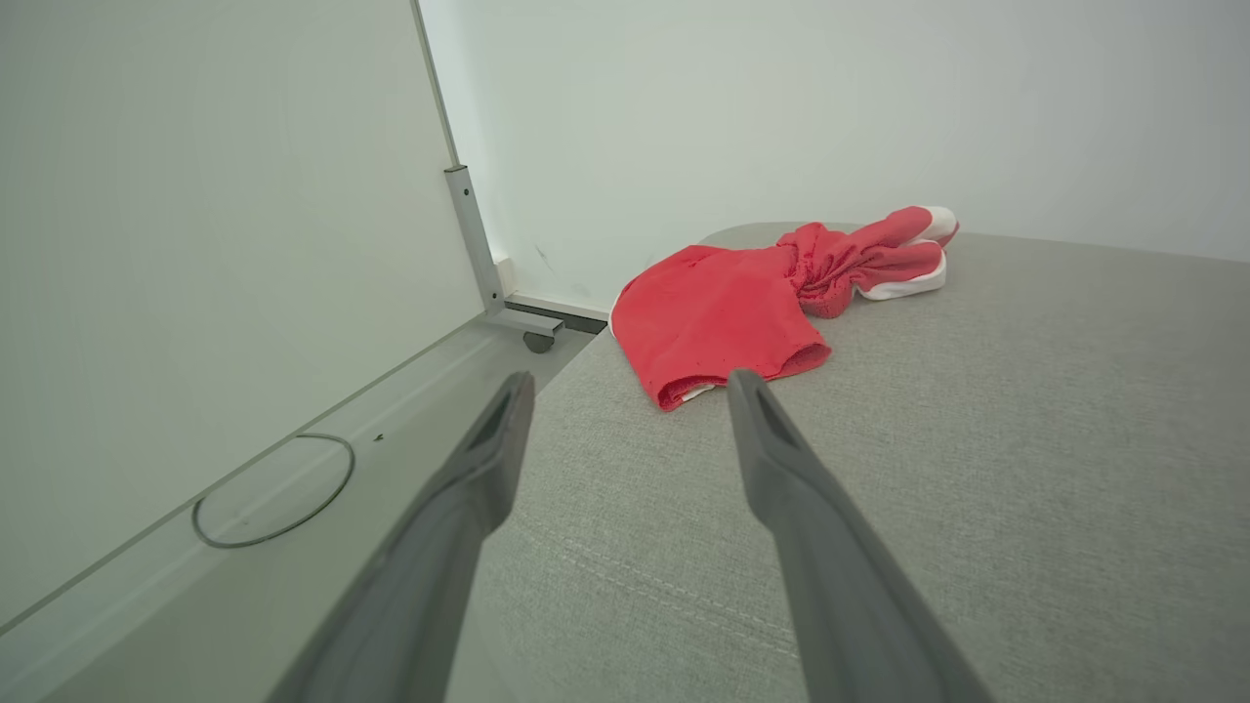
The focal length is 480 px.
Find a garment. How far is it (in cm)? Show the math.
Pixel: (709, 320)
Opposite edges: (621, 345), (943, 250)
Span in the image = √((943 − 621)² + (345 − 250)²) = 336 px
True span ≈ 25.0 cm
Distance = focal length × true span / span in the image = 480 × 25.0 / 336 = 35.7 cm
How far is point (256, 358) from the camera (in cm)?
69.0
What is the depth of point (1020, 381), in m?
0.281
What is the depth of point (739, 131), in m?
0.720
